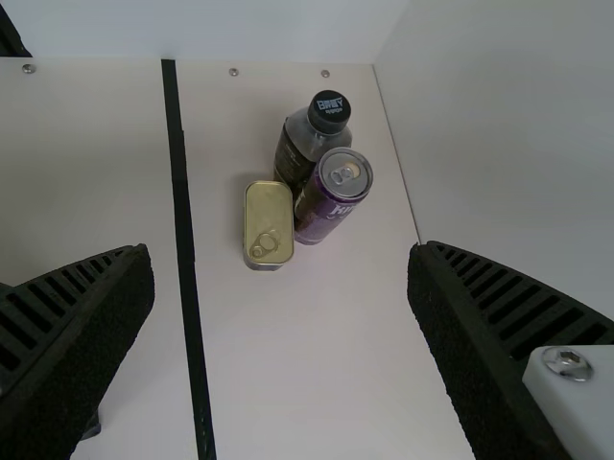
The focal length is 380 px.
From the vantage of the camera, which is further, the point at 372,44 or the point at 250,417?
the point at 372,44

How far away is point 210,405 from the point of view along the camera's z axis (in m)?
0.401

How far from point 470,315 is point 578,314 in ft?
0.069

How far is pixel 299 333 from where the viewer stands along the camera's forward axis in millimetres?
448

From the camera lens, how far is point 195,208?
46.5cm

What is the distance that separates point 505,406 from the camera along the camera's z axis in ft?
0.202

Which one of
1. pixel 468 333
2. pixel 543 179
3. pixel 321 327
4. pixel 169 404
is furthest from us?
pixel 321 327

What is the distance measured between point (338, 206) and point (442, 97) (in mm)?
219

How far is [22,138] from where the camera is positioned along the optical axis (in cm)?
44.3

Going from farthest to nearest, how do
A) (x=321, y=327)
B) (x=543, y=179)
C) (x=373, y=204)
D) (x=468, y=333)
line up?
(x=373, y=204) > (x=321, y=327) > (x=543, y=179) > (x=468, y=333)

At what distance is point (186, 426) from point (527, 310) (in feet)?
1.322

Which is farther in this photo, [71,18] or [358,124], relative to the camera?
[358,124]

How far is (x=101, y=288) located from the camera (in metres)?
0.089

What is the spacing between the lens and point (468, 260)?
0.098 meters

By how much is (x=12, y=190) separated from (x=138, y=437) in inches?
12.04

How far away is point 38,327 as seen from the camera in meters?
0.079

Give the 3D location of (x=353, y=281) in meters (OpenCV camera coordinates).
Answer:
(0.059, 0.067, 0.485)

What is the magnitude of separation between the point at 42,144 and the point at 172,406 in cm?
34.1

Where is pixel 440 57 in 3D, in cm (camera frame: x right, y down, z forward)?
(16.1, -20.9, 45.4)

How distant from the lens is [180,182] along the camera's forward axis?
472 millimetres

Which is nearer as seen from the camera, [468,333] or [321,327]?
[468,333]

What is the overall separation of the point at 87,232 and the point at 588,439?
1.556ft

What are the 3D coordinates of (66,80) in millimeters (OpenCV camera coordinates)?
(-309, -191, 478)
